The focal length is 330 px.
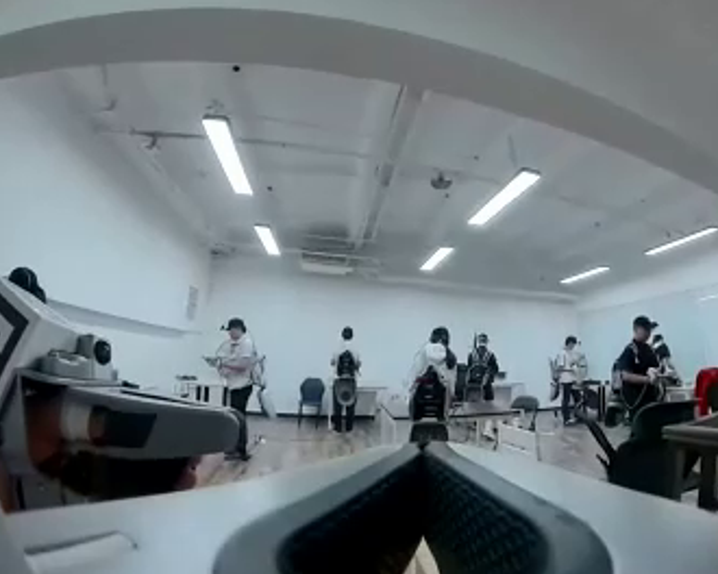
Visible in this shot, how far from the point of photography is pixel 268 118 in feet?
10.03

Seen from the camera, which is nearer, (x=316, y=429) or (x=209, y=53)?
(x=209, y=53)

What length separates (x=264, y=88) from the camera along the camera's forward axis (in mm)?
2704

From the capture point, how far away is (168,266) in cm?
486.4

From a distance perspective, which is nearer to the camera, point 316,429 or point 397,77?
point 397,77

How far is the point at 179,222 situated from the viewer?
5.04 metres

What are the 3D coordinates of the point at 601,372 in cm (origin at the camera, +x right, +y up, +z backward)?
(462.8, -172.4, -514.5)

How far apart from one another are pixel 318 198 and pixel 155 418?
15.653 ft

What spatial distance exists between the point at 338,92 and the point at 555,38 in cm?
219.7

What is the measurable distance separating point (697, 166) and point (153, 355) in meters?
5.98

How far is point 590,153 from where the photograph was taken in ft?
10.03

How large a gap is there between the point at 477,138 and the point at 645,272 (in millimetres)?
4479

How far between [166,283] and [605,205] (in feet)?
22.42

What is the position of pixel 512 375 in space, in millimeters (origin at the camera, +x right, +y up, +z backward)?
(2827, -1689, -5584)

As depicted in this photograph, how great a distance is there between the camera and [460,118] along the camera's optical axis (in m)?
2.95

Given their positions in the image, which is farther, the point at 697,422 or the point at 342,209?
the point at 342,209

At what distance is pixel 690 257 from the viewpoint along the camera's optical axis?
149.82 inches

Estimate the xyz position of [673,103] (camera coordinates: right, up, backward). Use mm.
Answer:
(1339, 843, -916)

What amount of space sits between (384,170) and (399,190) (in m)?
0.64

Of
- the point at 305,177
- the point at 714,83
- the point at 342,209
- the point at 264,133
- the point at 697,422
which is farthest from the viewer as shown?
the point at 342,209

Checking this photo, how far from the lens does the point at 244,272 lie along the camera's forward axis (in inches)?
251.55

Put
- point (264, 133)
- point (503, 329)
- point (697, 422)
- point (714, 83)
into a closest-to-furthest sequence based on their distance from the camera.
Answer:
1. point (697, 422)
2. point (714, 83)
3. point (264, 133)
4. point (503, 329)

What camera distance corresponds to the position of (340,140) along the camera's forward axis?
3.38 metres
